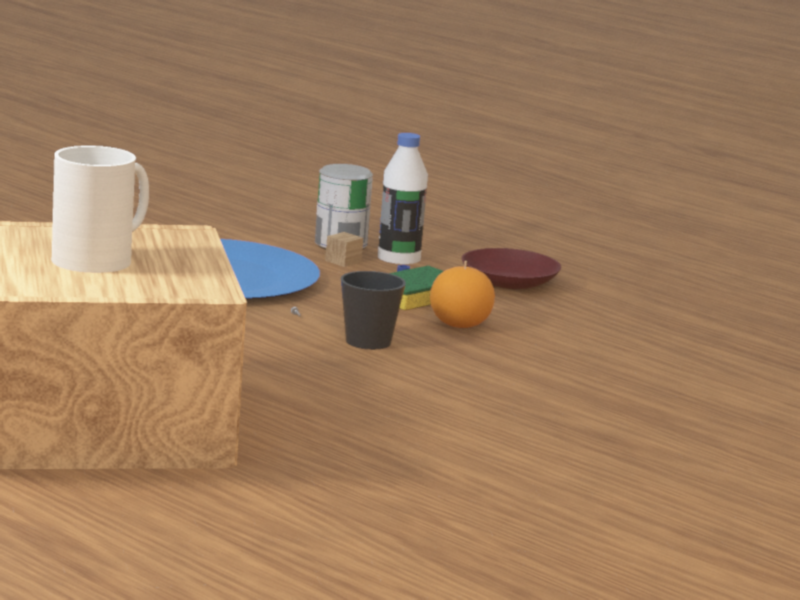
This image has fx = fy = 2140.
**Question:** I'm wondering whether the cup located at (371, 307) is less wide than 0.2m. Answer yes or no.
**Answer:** yes

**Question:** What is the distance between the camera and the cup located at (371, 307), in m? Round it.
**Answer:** approximately 2.6m

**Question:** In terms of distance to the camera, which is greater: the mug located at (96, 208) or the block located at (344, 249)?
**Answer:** the block

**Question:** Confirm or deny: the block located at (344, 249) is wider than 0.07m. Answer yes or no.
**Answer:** no

